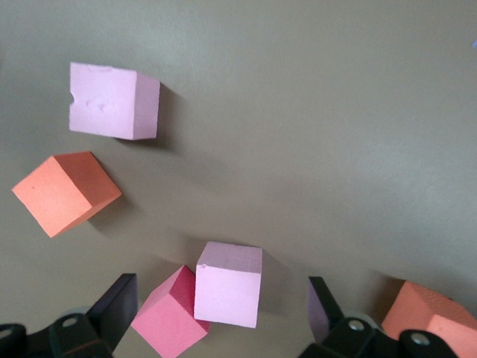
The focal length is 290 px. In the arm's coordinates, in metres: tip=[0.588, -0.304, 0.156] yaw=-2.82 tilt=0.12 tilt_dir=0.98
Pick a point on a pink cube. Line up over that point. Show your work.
Pink cube: pixel (115, 101)
Spot straight below the gripper: (245, 214)
Error right in the picture ≈ -0.110 m
Error up in the picture ≈ 0.120 m
Picture right, in the arm's axes = (cos(yaw), sin(yaw)) = (cos(-2.82), sin(-2.82)) = (-0.949, -0.316)
Picture up, in the arm's axes = (-sin(yaw), cos(yaw)) = (0.316, -0.949)
Move = error right · picture right + error up · picture up = -0.110 · (-0.949, -0.316) + 0.120 · (0.316, -0.949) = (0.142, -0.079) m
New position = tip + move = (0.588, -0.304) + (0.142, -0.079) = (0.730, -0.383) m
Distance to move = √(0.142² + (-0.079)²) = 0.162 m
Already lined up (within 0.02 m)? 0.162 ≥ 0.02, so no
